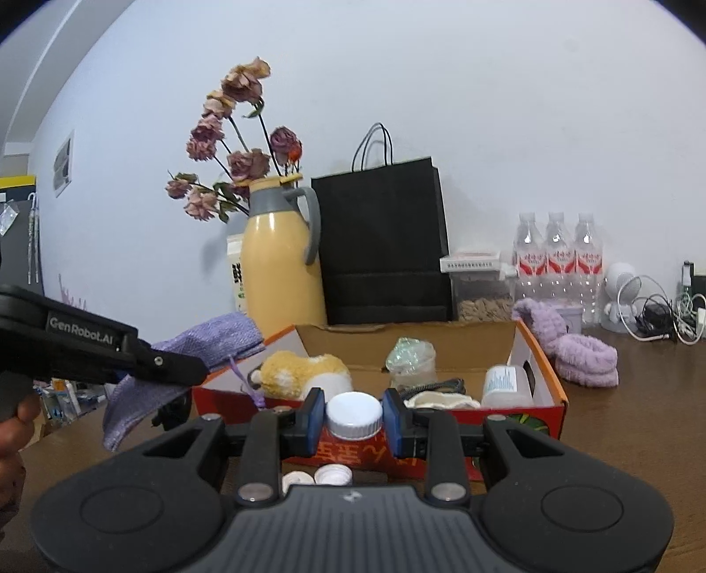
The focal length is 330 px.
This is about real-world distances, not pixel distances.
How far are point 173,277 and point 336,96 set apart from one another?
761mm

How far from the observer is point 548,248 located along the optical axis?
1.756ft

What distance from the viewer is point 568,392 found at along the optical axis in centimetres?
32.4

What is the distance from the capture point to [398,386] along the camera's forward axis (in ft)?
1.256

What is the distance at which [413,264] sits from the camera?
0.568 metres

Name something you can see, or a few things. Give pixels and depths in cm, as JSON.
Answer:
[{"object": "white jar", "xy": [503, 386], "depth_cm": 23.5}, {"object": "white cap", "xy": [354, 415], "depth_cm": 11.9}, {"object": "black paper bag", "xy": [384, 247], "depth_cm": 58.7}, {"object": "wrapped ball", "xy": [411, 355], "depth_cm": 37.5}, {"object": "purple cloth", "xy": [574, 353], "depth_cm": 33.2}, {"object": "yellow plush toy", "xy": [300, 373], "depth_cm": 34.7}]

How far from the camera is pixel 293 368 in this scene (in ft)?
1.148

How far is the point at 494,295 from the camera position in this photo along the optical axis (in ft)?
1.704

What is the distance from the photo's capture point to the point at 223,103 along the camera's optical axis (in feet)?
1.712

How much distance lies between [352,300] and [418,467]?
1.419 feet

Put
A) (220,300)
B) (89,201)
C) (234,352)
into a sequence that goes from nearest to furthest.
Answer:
(234,352), (220,300), (89,201)

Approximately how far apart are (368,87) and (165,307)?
3.135ft

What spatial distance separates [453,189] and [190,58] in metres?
0.999

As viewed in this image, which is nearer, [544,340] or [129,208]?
[544,340]

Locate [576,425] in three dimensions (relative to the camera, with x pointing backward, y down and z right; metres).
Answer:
(-0.259, 0.107, 0.223)

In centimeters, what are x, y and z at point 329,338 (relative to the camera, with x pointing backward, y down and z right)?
(-48.0, 3.0, -3.5)

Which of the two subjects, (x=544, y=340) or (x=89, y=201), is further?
(x=89, y=201)

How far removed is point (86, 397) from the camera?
1.339 metres
